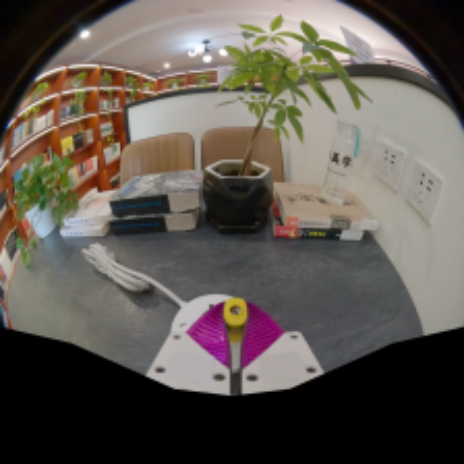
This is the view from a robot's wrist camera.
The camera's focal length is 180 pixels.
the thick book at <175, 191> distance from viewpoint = 330 millimeters
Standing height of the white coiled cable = 41 millimeters
